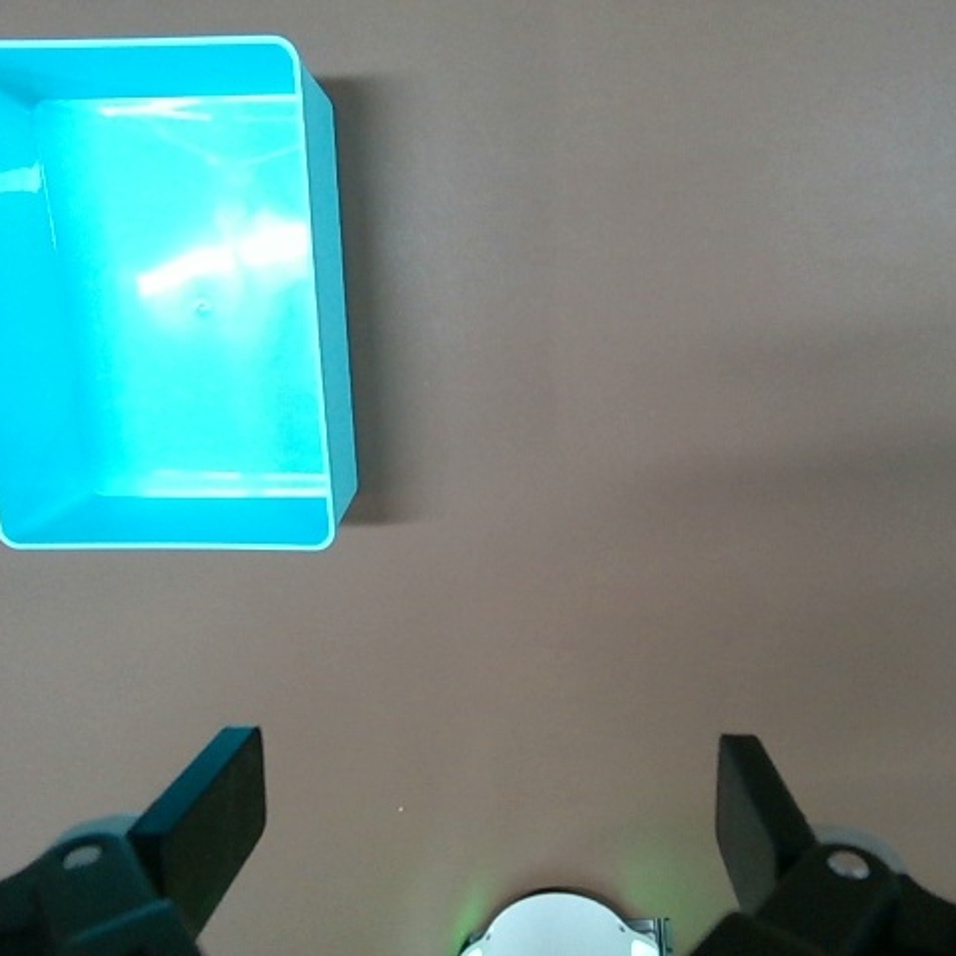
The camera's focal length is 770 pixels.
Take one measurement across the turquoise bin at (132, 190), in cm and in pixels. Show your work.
True size ≈ 32.7 cm
Edge pixels: (115, 40), (148, 546)
Apparent size = sqrt((148 - 115)^2 + (546 - 40)^2) = 507 px
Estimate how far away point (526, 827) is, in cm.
70.7
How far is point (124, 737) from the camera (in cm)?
69.5
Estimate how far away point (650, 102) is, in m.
0.550
